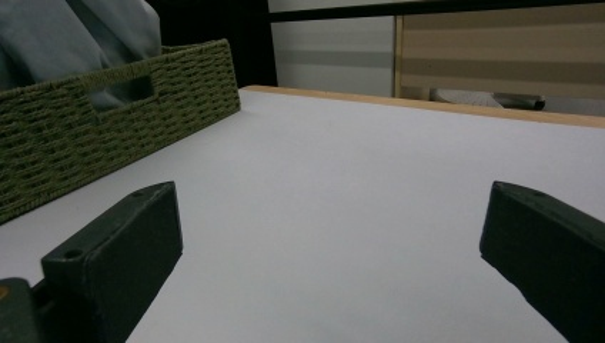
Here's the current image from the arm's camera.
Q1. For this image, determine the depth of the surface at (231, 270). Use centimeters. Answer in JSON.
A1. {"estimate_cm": 23.0}

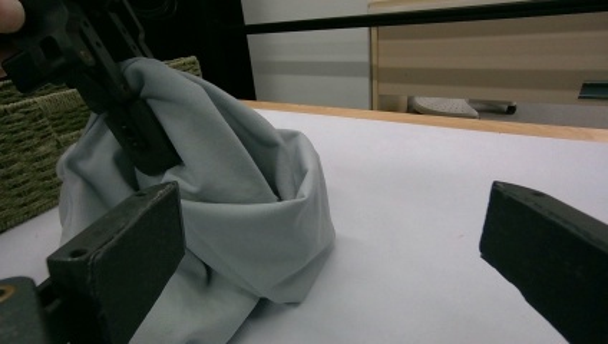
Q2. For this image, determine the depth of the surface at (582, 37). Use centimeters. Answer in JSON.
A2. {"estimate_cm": 107.0}

